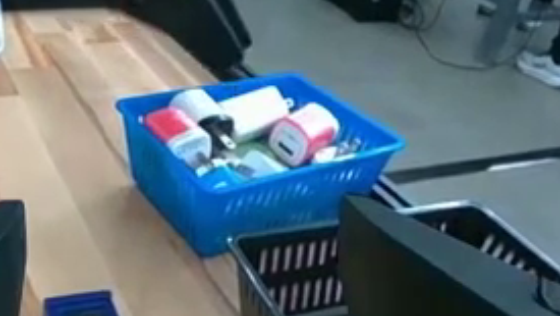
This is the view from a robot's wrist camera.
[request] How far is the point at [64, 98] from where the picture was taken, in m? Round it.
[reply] 0.53 m.
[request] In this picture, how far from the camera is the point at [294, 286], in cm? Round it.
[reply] 35 cm.
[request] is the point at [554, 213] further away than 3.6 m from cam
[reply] No.
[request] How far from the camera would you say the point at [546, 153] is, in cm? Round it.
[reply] 264 cm.
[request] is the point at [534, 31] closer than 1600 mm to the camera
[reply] No.
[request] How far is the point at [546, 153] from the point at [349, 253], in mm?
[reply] 2695 mm.
